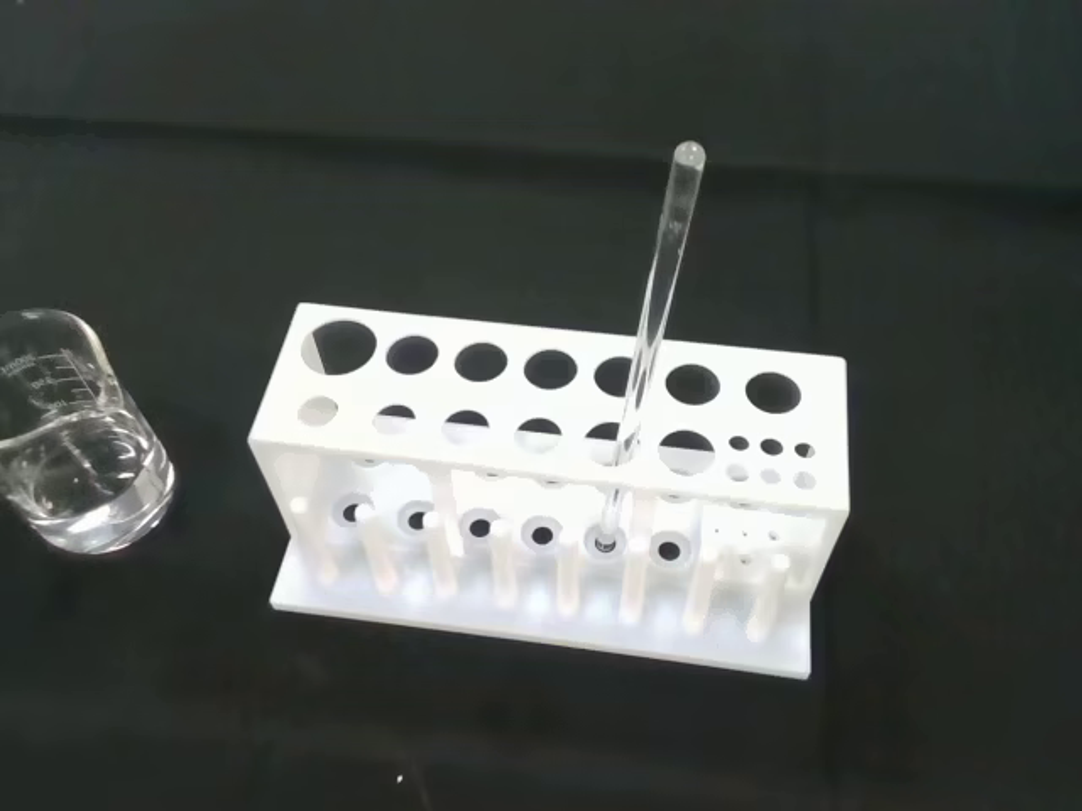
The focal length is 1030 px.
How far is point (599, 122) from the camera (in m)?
0.64
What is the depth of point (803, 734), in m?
0.42
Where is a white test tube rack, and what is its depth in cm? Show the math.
Pixel: (460, 435)
Endpoints: (258, 461), (843, 520)
Span in the image = sqrt((843 - 258)^2 + (520 - 461)^2) = 588 px
Real span ≈ 22.6 cm
Distance = focal length * real span / span in the image = 1030 * 22.6 / 588 = 39.6 cm
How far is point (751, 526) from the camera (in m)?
0.45
